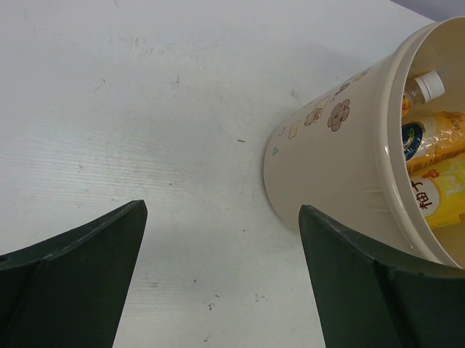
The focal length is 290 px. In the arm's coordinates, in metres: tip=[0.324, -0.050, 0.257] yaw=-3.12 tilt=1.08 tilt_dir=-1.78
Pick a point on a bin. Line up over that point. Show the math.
Bin: at (335, 159)
Where the gripper would land: (158, 214)
Error right in the picture ≈ 0.138 m
Error up in the picture ≈ 0.052 m
Picture right, in the arm's axes = (cos(yaw), sin(yaw)) = (cos(-3.12), sin(-3.12)) = (-1.000, -0.022)
Picture up, in the arm's axes = (-sin(yaw), cos(yaw)) = (0.022, -1.000)
Move = error right * picture right + error up * picture up = 0.138 * (-1.000, -0.022) + 0.052 * (0.022, -1.000) = (-0.137, -0.055) m
Goal = tip + move = (0.324, -0.050) + (-0.137, -0.055) = (0.187, -0.105) m
Length of the move = sqrt((-0.137)^2 + (-0.055)^2) = 0.148 m
Already lined up (within 0.02 m)? 0.148 >= 0.02, so no
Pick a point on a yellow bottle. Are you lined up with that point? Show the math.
Yellow bottle: at (438, 185)
Where the gripper would land: (158, 214)
Error right in the picture ≈ 0.255 m
Error up in the picture ≈ 0.032 m
Picture right, in the arm's axes = (cos(yaw), sin(yaw)) = (cos(-3.12), sin(-3.12)) = (-1.000, -0.022)
Picture up, in the arm's axes = (-sin(yaw), cos(yaw)) = (0.022, -1.000)
Move = error right * picture right + error up * picture up = 0.255 * (-1.000, -0.022) + 0.032 * (0.022, -1.000) = (-0.254, -0.038) m
Goal = tip + move = (0.324, -0.050) + (-0.254, -0.038) = (0.070, -0.088) m
Length of the move = sqrt((-0.254)^2 + (-0.038)^2) = 0.257 m
Lined up (within 0.02 m)? 0.257 >= 0.02, so no
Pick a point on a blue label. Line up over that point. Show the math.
Blue label: at (412, 130)
Where the gripper would land: (158, 214)
Error right in the picture ≈ 0.244 m
Error up in the picture ≈ 0.093 m
Picture right, in the arm's axes = (cos(yaw), sin(yaw)) = (cos(-3.12), sin(-3.12)) = (-1.000, -0.022)
Picture up, in the arm's axes = (-sin(yaw), cos(yaw)) = (0.022, -1.000)
Move = error right * picture right + error up * picture up = 0.244 * (-1.000, -0.022) + 0.093 * (0.022, -1.000) = (-0.242, -0.098) m
Goal = tip + move = (0.324, -0.050) + (-0.242, -0.098) = (0.082, -0.148) m
Length of the move = sqrt((-0.242)^2 + (-0.098)^2) = 0.261 m
Already lined up (within 0.02 m)? 0.261 >= 0.02, so no
